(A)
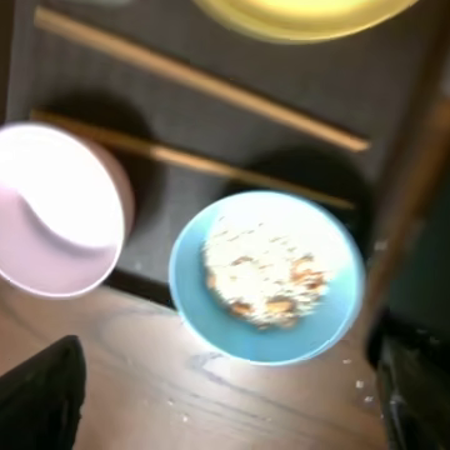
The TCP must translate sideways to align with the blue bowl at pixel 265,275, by 3 cm to the right.
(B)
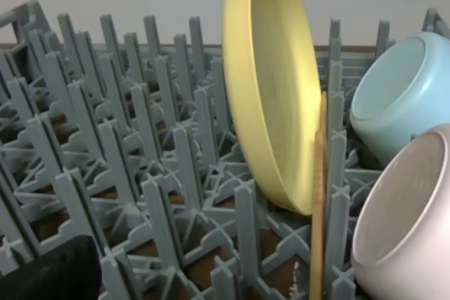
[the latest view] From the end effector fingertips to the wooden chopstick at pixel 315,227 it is 16 cm.
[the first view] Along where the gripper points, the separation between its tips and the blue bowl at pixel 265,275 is 18 cm.
